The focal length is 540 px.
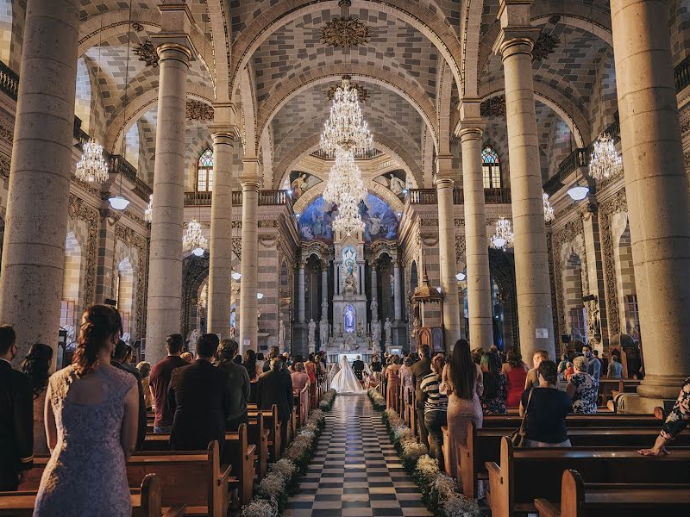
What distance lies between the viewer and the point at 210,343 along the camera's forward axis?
4668 mm

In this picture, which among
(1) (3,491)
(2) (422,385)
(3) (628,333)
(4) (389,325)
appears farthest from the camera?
(4) (389,325)

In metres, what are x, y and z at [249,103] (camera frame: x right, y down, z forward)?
(-3.35, -5.45, 19.10)

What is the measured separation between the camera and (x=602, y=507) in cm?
260

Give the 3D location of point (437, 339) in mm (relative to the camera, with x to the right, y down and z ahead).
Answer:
(3371, 2932, 19708)

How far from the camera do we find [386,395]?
49.0 feet

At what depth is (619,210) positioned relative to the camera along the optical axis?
58.0ft

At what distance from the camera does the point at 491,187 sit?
82.6 ft

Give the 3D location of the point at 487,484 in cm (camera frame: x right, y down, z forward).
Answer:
(145, 231, 552)

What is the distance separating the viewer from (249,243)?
17.7 meters

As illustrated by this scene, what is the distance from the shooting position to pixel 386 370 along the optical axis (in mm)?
14981

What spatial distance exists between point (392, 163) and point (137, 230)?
1449cm

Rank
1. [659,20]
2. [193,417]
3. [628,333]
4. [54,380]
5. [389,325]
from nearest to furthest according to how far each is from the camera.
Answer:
[54,380] < [193,417] < [659,20] < [628,333] < [389,325]

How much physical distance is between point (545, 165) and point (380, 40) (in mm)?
9743

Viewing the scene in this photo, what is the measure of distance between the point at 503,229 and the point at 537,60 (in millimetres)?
6162

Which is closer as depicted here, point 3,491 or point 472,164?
point 3,491

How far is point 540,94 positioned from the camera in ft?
65.2

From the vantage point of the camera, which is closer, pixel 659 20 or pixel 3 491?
pixel 3 491

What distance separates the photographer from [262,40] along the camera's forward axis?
1573cm

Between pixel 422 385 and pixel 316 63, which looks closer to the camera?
pixel 422 385

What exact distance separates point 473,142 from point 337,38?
23.5ft

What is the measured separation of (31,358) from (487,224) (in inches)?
885

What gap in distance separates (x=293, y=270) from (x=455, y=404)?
29.6 m
